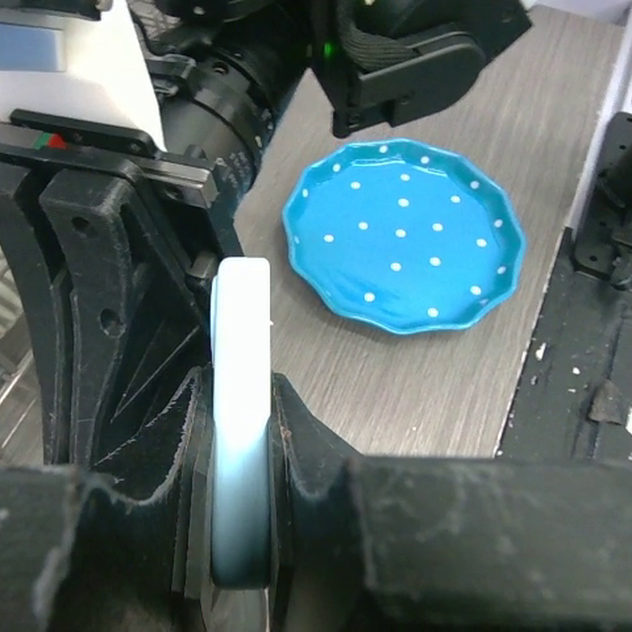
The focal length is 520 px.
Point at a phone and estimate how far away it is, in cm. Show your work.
Location: (241, 395)
Edges: (241, 257), (241, 586)
Apparent span = 586 - 257 = 329 px
Physical span ≈ 6.7 cm
Depth = focal length * physical span / apparent span = 520 * 6.7 / 329 = 10.6 cm
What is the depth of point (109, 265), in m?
0.141
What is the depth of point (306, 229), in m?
0.439
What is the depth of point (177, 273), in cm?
16.4
